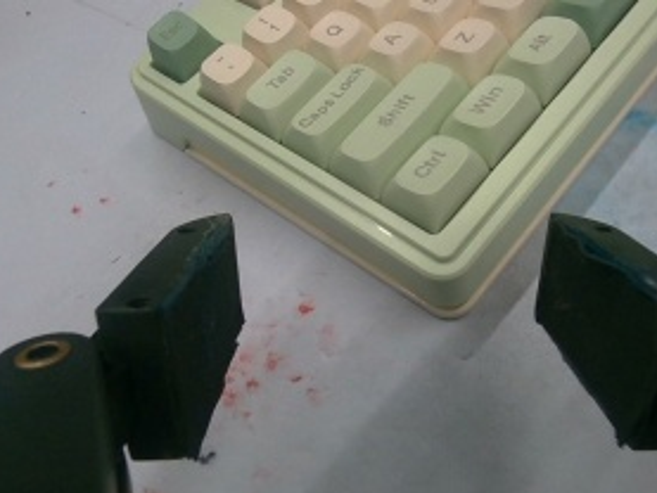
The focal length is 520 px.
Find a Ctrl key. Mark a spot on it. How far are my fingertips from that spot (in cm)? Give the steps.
Where the fingertips would meet: pixel (386, 262), depth ~ 10.8 cm
Ctrl key: pixel (444, 171), depth ~ 12.3 cm
Forward = object depth - fingertip depth = 12.3 - 10.8 = 1.5 cm
Right of the fingertips ~ 1.5 cm
Down from the fingertips ~ -2.2 cm
Distance = sqrt(forward**2 + right**2 + down**2) = sqrt(1.5**2 + 1.5**2 + (-2.2)**2) = 3.1 cm
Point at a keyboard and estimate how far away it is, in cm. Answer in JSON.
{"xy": [409, 119], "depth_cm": 13.2}
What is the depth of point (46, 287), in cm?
18.0
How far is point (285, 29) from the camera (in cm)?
15.7
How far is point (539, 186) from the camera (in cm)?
12.8
